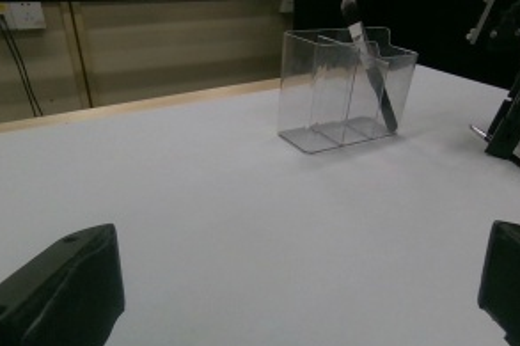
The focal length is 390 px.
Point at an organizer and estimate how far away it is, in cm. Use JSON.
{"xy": [345, 84], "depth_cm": 34.6}
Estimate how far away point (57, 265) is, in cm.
6.9
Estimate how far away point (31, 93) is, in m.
1.29
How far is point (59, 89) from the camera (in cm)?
134.7
